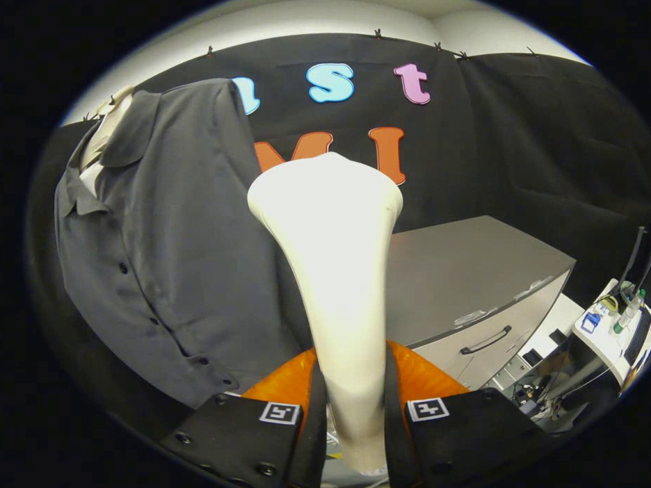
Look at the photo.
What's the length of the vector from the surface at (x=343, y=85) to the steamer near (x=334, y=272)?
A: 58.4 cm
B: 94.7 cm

B: 94.7 cm

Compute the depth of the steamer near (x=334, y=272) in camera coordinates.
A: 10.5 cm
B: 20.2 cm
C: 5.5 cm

A: 10.5 cm

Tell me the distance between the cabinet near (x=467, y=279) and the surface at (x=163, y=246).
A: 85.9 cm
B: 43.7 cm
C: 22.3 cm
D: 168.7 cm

B: 43.7 cm

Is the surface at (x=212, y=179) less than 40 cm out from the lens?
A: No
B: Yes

B: Yes

